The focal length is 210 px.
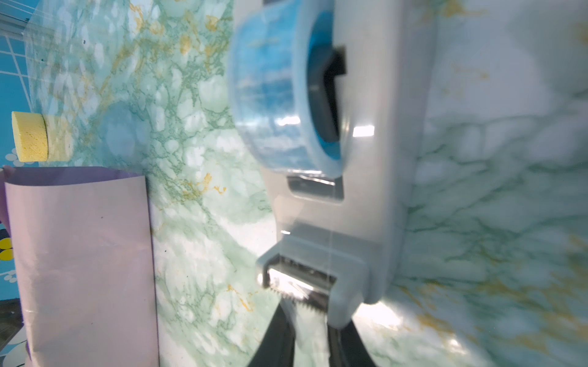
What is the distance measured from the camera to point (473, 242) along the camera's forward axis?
0.255 feet

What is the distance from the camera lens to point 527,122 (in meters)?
0.067

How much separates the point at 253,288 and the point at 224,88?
5.22 inches

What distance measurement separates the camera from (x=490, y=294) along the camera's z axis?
0.250ft

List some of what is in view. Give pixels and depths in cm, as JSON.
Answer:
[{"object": "tape dispenser", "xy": [366, 190], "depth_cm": 6.1}]

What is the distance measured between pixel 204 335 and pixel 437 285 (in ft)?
0.646

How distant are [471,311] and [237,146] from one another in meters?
0.145

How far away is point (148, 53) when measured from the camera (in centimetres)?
19.0

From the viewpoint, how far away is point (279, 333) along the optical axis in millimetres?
63

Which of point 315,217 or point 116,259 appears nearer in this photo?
point 315,217

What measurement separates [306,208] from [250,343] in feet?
0.436

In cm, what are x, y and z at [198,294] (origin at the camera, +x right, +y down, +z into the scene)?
(-9.9, 9.6, 18.0)

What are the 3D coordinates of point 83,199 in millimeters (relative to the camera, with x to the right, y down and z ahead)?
(-180, 15, 162)

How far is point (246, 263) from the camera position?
145mm

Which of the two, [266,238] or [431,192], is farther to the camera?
[266,238]

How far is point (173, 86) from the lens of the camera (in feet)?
0.569

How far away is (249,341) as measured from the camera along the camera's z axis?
0.493 feet
